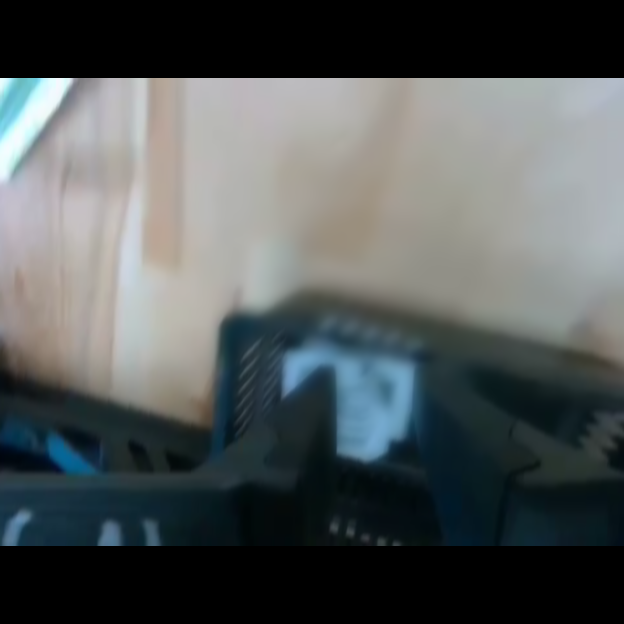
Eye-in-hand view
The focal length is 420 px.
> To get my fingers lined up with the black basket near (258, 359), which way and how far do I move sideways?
Best guess: 3.7 centimetres left.
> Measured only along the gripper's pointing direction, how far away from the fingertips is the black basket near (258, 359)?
I'd say 2.6 centimetres.
